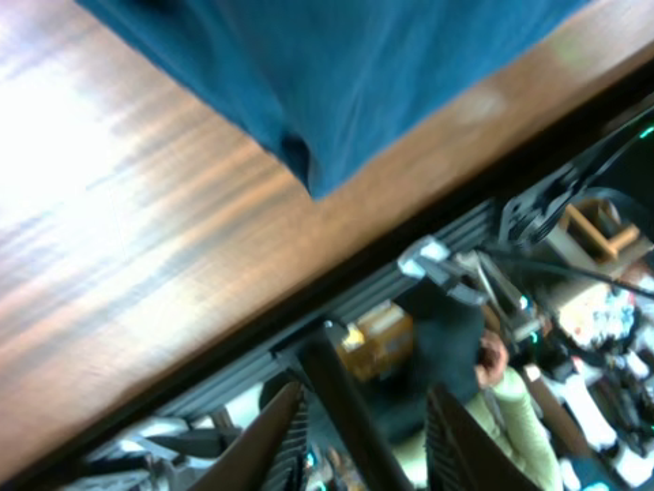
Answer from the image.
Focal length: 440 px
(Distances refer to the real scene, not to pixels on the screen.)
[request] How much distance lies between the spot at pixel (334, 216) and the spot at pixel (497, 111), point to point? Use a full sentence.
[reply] Between the spot at pixel (334, 216) and the spot at pixel (497, 111), the distance is 0.100 m.
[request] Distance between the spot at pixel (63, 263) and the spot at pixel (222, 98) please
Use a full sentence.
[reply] Going straight from the spot at pixel (63, 263) to the spot at pixel (222, 98) covers 0.085 m.
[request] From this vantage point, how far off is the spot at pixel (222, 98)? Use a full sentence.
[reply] Judging by eye, the spot at pixel (222, 98) is 0.136 m from the camera.
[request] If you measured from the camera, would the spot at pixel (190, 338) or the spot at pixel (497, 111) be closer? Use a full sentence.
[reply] Looking at the spot at pixel (190, 338) and the spot at pixel (497, 111), the camera sits closer to the spot at pixel (497, 111).
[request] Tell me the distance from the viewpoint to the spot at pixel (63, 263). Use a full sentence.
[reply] The distance from the camera to the spot at pixel (63, 263) is 0.165 m.
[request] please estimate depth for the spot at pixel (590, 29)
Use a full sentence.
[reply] The distance between the lens and the spot at pixel (590, 29) is 0.200 m.
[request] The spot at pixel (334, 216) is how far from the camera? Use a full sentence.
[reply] The spot at pixel (334, 216) lies at roughly 0.226 m from the camera.
